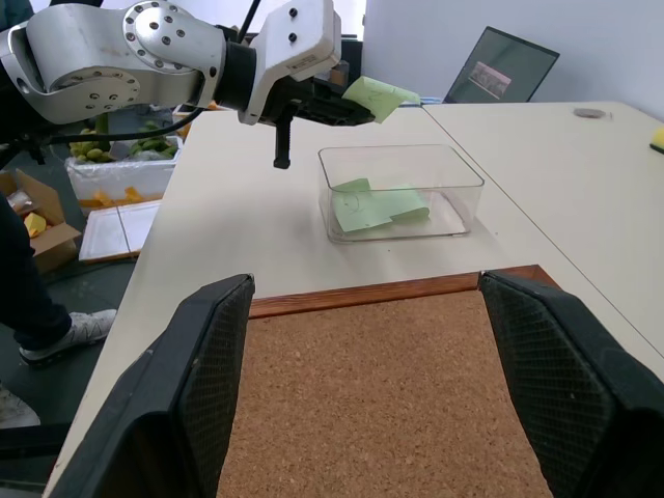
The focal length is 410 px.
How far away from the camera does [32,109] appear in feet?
0.925

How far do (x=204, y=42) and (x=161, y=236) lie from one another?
0.666ft

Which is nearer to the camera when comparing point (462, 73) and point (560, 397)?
point (560, 397)

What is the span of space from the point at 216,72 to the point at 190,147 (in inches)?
12.47

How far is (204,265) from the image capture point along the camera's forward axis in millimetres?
379

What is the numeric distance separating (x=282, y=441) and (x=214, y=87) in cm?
25.7

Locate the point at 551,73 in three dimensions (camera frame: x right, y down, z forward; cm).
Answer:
(56.0, -43.6, 98.6)

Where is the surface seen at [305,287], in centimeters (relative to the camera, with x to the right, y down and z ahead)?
(-1.7, 3.4, 35.6)

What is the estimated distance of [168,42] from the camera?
11.08 inches

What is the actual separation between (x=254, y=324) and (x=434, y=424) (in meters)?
0.148

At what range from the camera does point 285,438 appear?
0.237 m

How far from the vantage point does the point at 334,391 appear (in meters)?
0.263

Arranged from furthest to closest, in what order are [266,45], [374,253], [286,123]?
[374,253], [286,123], [266,45]

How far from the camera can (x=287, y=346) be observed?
295mm

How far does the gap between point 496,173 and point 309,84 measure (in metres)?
0.326

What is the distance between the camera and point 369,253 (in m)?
0.398

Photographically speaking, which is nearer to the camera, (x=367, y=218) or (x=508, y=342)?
(x=508, y=342)

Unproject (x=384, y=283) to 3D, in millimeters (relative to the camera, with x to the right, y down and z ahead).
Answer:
(51, 30, 349)

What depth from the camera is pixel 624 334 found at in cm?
30.9

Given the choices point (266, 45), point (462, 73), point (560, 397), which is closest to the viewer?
point (560, 397)

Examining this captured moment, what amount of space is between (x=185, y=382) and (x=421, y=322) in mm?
273

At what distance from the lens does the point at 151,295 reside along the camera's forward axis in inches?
13.64

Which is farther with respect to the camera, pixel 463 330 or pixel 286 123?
pixel 286 123
